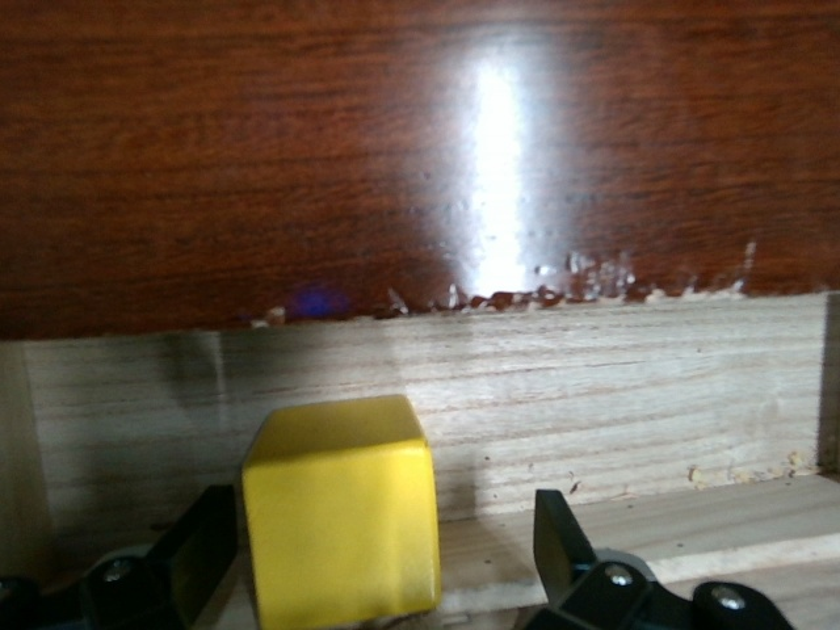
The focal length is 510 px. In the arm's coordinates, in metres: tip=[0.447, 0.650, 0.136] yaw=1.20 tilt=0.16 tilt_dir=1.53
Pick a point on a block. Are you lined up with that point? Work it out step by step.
Block: at (336, 473)
Going straight down, the gripper lands at: (389, 501)
Gap right in the image ≈ -0.016 m
Gap up in the image ≈ 0.023 m
Image right, in the arm's axes = (cos(yaw), sin(yaw)) = (cos(1.20), sin(1.20)) = (0.362, 0.932)
Image up, in the arm's axes = (-sin(yaw), cos(yaw)) = (-0.932, 0.362)
Move = gap right * image right + gap up * image up = -0.016 * (0.362, 0.932) + 0.023 * (-0.932, 0.362) = (-0.027, -0.007) m
New position = tip + move = (0.447, 0.650) + (-0.027, -0.007) = (0.420, 0.643) m
Length of the move = sqrt((-0.027)^2 + (-0.007)^2) = 0.028 m
Lined up (within 0.02 m)? 0.028 >= 0.02, so no
